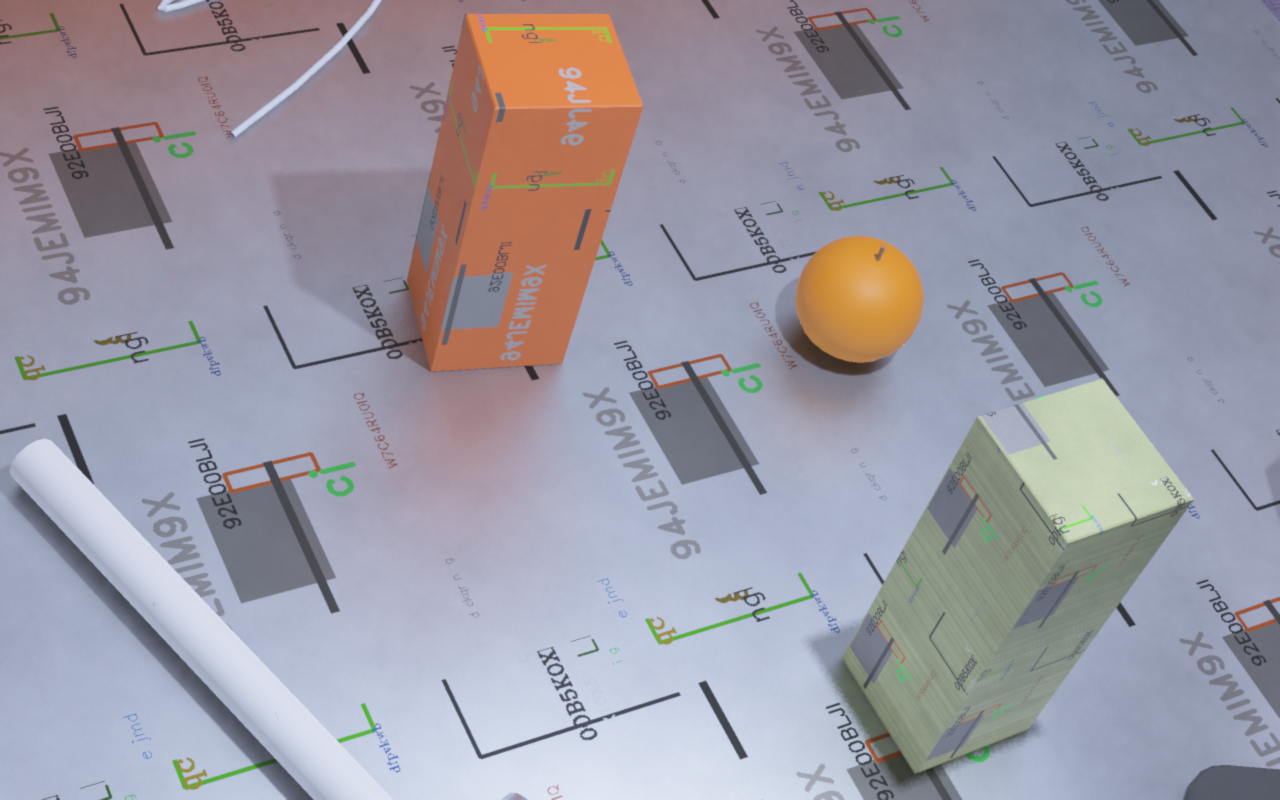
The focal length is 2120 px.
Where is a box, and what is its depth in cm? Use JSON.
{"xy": [1012, 571], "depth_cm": 92.7}
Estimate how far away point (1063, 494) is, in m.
0.90
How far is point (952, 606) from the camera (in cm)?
97.3
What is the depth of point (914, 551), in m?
0.99
